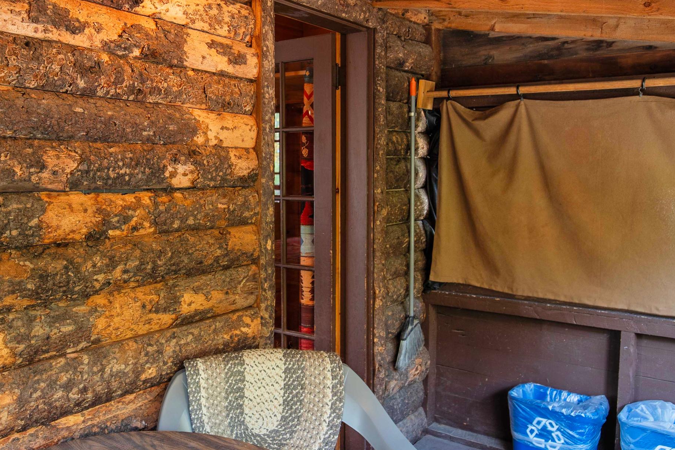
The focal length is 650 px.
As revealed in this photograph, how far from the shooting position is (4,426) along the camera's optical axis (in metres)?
1.72

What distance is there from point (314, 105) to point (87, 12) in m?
1.88

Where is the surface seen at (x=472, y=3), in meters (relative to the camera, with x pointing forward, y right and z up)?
(3.36, 0.64, 1.10)

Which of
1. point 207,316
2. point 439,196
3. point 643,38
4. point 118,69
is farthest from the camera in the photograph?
point 439,196

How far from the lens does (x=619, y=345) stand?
12.6ft

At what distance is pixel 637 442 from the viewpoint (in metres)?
3.50

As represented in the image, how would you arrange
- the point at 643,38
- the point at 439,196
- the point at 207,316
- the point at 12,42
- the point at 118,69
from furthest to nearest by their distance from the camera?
the point at 439,196
the point at 643,38
the point at 207,316
the point at 118,69
the point at 12,42

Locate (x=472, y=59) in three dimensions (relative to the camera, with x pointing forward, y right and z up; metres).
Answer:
(4.23, 0.79, 1.04)

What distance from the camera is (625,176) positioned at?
3730 mm

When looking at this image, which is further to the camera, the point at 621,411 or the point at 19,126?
the point at 621,411

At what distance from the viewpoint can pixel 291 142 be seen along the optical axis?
3.99 m

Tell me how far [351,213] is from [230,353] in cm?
134

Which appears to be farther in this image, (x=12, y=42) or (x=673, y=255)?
(x=673, y=255)

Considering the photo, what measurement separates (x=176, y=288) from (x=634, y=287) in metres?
2.53

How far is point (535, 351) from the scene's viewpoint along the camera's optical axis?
408cm

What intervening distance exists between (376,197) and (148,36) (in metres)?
1.79

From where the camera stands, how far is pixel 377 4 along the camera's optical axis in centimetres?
352

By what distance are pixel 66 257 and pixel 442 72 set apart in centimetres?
306

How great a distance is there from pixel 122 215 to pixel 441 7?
2133 millimetres

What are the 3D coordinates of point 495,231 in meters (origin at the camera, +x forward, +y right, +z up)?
(4.04, 0.87, -0.03)

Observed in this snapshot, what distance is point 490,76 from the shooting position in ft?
13.7

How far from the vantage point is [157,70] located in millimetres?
2130

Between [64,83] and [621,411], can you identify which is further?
[621,411]
